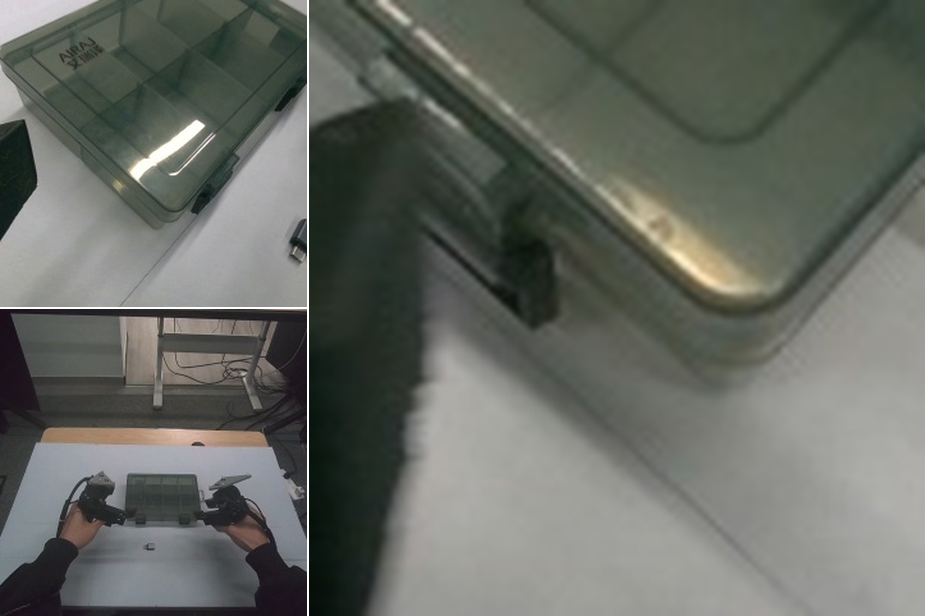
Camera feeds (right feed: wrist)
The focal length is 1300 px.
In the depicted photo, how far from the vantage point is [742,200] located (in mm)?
130

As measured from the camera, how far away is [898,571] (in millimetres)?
168

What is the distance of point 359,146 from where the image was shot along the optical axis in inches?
3.77

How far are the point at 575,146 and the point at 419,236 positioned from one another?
4.0 centimetres

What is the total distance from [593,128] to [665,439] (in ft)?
0.18

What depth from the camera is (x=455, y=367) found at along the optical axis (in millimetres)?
178

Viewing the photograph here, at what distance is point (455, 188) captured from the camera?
0.479 ft

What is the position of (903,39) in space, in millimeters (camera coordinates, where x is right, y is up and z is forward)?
(30, 28, 135)

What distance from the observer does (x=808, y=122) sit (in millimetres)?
132

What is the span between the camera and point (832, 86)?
133 mm

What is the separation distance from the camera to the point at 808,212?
0.13 metres

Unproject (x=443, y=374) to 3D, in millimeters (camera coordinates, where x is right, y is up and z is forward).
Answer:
(-23, -8, 177)

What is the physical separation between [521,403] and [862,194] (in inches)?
2.50

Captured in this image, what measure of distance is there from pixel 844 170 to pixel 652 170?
19 mm

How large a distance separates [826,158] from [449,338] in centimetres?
6.7

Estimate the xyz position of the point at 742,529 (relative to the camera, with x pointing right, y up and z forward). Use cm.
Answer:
(1.6, -2.7, 17.0)

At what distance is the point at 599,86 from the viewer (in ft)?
0.44
